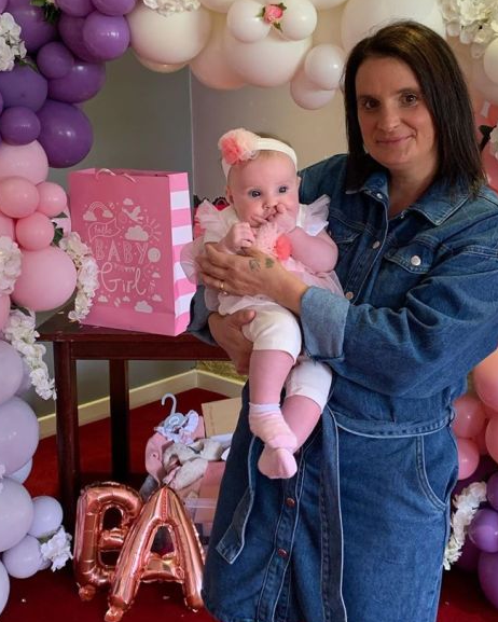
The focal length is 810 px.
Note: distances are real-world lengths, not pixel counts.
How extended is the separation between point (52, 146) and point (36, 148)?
53mm

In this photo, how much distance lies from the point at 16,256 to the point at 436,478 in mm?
1254

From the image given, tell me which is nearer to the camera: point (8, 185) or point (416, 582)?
point (416, 582)

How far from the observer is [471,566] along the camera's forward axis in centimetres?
246

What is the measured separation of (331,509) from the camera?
1.30 meters

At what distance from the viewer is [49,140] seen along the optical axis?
216 centimetres

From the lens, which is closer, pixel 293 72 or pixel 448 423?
pixel 448 423

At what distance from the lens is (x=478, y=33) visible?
1.85 meters

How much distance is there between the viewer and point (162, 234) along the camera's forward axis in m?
2.42

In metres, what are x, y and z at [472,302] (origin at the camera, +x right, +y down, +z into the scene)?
(0.32, -0.01, 1.16)

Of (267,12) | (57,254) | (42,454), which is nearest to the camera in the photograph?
(267,12)

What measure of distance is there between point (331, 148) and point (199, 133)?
0.86 m

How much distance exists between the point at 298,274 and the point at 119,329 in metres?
1.32

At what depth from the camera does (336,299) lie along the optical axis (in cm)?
122

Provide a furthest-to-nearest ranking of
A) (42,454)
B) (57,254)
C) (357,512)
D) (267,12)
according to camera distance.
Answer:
(42,454) > (57,254) > (267,12) > (357,512)

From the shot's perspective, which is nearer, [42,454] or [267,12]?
[267,12]

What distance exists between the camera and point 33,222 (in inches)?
83.7

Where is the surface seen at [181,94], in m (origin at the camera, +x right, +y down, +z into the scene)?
(-0.32, -1.04, 3.88)

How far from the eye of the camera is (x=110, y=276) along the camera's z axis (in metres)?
2.54

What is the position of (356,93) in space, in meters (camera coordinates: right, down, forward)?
(0.18, -0.36, 1.32)

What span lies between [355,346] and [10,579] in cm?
176

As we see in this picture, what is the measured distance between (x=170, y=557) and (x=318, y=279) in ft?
4.55

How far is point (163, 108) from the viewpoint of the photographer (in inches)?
150
